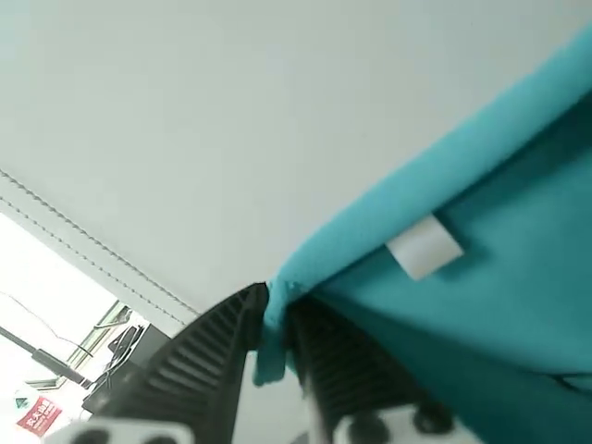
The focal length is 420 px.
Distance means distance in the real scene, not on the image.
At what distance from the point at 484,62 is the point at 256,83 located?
0.241 meters

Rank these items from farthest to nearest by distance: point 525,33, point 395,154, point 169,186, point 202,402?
point 169,186 → point 395,154 → point 525,33 → point 202,402

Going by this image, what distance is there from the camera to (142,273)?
63.4 centimetres

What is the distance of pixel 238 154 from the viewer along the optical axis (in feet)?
1.722

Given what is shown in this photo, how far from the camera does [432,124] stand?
1.506 ft

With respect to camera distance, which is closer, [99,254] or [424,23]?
[424,23]

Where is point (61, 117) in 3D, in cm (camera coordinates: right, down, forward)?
(-30.5, -13.8, 54.8)

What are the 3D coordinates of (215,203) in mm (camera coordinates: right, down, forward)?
(-107, -27, 562)

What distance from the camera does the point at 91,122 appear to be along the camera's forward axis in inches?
21.42

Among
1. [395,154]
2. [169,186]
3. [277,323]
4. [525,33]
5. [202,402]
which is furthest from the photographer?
[169,186]

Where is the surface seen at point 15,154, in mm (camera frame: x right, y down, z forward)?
(-392, -97, 586)

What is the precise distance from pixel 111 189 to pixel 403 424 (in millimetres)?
582

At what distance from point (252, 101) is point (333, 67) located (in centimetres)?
10.2

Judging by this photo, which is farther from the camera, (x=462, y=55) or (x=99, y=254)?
(x=99, y=254)

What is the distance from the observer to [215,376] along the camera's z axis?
0.091 metres

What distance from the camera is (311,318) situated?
117mm

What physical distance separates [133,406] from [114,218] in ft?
1.866

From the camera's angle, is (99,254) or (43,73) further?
(99,254)

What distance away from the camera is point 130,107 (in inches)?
20.63

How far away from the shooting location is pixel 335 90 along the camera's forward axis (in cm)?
46.4

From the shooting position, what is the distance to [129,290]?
611 mm

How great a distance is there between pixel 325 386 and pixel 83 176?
0.584m

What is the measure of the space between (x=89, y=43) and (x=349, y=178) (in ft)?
1.152
